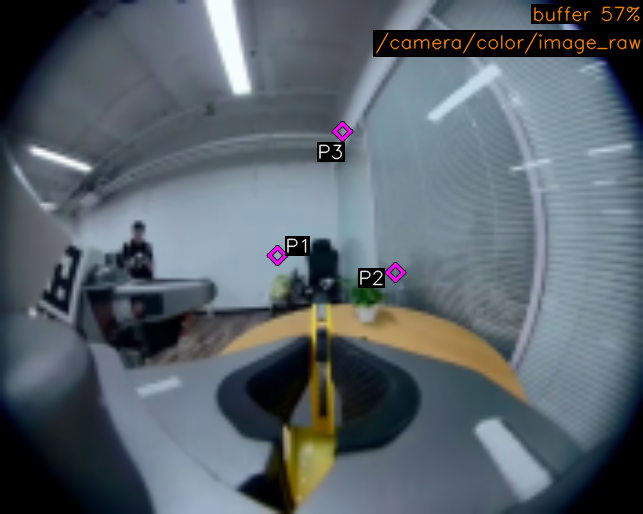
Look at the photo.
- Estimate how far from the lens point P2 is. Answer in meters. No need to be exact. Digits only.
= 1.0
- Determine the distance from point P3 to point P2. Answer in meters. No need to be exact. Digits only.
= 1.9
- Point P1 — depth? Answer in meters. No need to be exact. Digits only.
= 2.4
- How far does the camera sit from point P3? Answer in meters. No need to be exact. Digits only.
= 1.7
